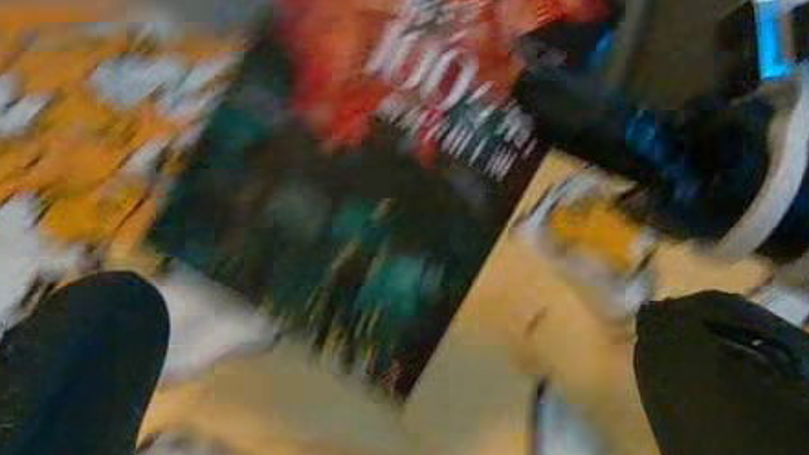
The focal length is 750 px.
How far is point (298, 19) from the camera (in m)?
0.350
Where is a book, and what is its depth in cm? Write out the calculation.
Position in the image: (365, 156)
Edge pixels: (250, 50), (518, 202)
Span in pixels = sqrt((518 - 250)**2 + (202 - 50)**2) = 308 px
True span ~ 14.5 cm
Distance = focal length * true span / span in pixels = 750 * 14.5 / 308 = 35.3 cm
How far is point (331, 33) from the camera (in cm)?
34.7
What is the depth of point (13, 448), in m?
0.063
